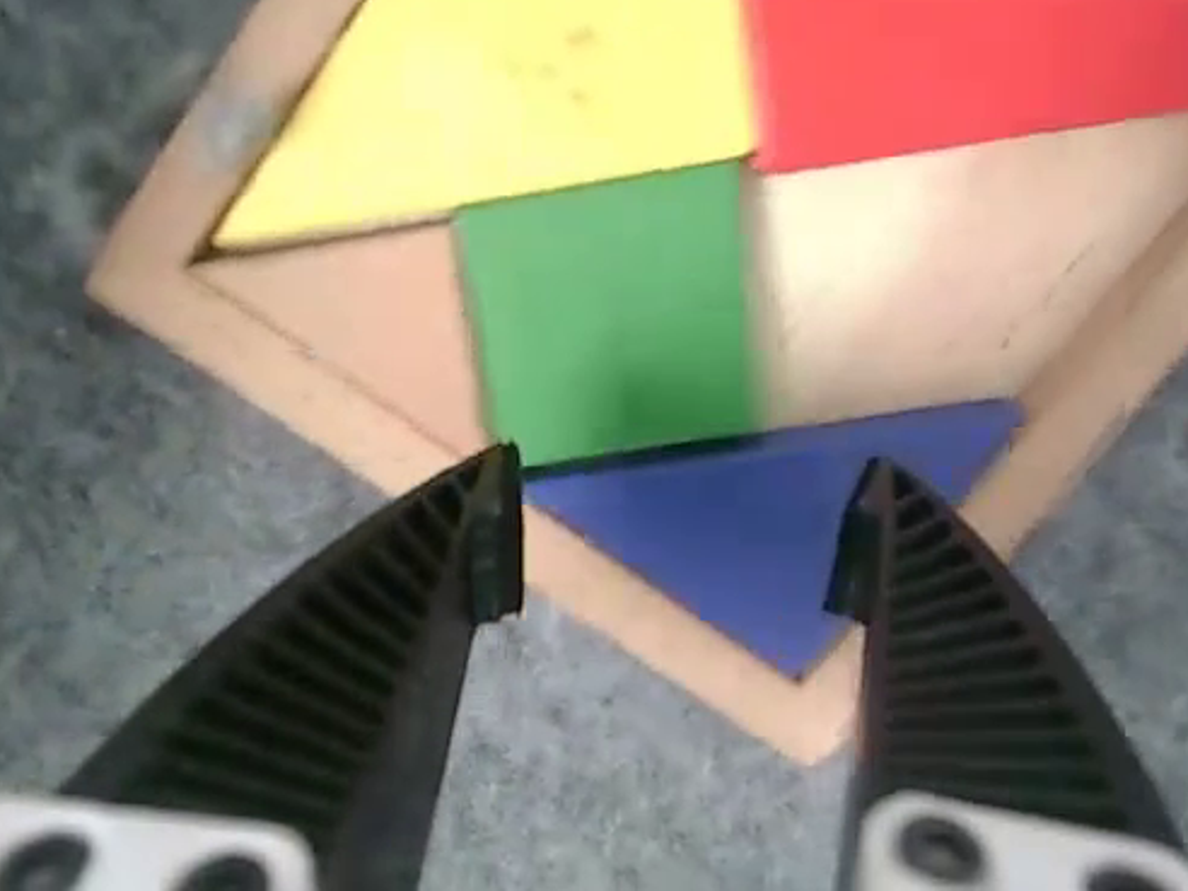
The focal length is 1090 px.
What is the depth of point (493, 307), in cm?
14.3
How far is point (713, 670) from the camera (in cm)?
15.4
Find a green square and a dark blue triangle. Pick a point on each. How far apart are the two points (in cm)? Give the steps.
Green square: at (612, 327), depth ≈ 14.2 cm
Dark blue triangle: at (778, 508), depth ≈ 14.8 cm
Offset across the image ≈ 3.4 cm
Depth offset = 14.8 − 14.2 = 0.6 cm
Distance = √(offset across the image² + depth offset²) = √(3.4² + 0.6²) = 3.5 cm
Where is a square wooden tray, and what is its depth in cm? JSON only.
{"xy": [271, 95], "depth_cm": 14.0}
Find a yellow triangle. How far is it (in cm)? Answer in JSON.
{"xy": [537, 20], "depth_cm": 13.6}
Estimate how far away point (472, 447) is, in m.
0.15
